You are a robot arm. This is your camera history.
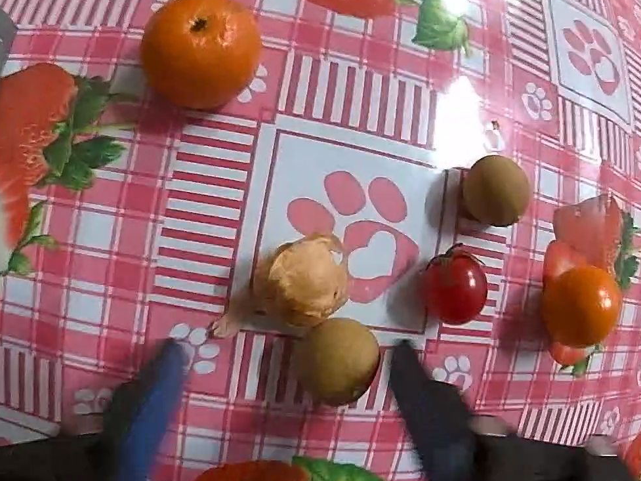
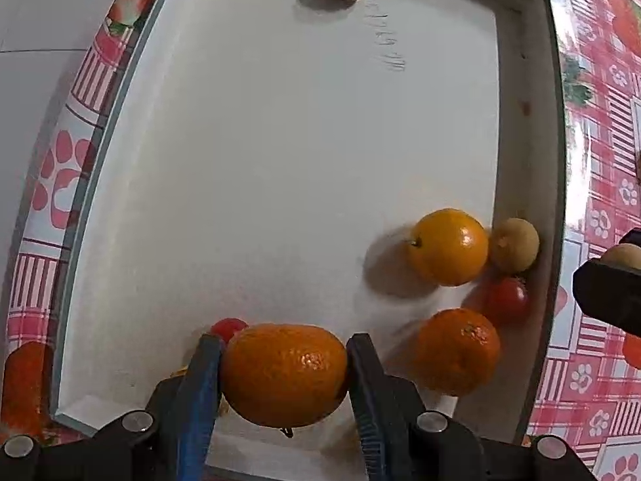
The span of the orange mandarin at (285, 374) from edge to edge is 3.2 cm.
